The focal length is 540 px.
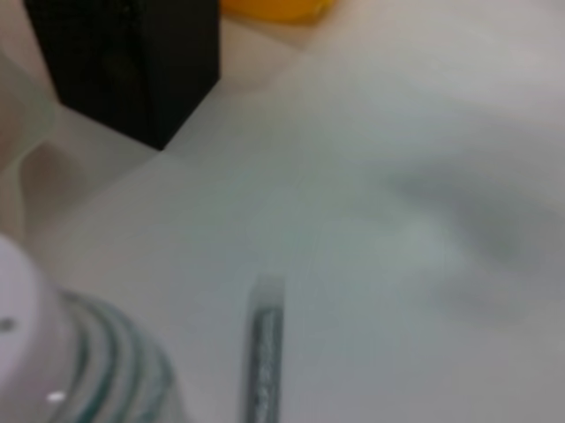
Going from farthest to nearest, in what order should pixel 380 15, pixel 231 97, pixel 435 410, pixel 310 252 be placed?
1. pixel 380 15
2. pixel 231 97
3. pixel 310 252
4. pixel 435 410

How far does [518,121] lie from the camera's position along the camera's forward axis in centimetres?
34.6

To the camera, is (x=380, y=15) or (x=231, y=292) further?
(x=380, y=15)

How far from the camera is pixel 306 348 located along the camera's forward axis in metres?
0.257

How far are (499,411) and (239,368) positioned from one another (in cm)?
12.1

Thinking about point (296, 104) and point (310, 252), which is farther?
point (296, 104)

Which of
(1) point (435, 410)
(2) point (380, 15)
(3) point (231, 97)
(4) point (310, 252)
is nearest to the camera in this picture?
(1) point (435, 410)

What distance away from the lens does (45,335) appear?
0.275ft

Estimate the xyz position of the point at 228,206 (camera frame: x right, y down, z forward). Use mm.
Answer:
(-27, -4, 294)

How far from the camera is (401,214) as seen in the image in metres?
0.301

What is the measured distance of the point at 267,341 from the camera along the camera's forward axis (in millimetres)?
258

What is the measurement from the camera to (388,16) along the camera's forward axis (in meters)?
0.392

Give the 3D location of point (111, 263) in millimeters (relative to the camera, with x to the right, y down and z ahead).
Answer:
(-83, 25, 272)

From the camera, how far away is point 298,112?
33.7 centimetres

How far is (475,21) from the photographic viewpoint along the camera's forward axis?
396 mm

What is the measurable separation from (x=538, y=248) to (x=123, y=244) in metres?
0.222

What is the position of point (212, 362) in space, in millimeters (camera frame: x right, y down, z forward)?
(-30, 69, 251)

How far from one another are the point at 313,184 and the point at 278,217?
0.100 ft

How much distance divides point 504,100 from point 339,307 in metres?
0.191

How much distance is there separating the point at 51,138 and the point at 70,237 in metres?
0.067

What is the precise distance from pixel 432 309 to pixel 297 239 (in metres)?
0.077

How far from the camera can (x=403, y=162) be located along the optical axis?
32.1 cm

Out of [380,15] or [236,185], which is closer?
[236,185]
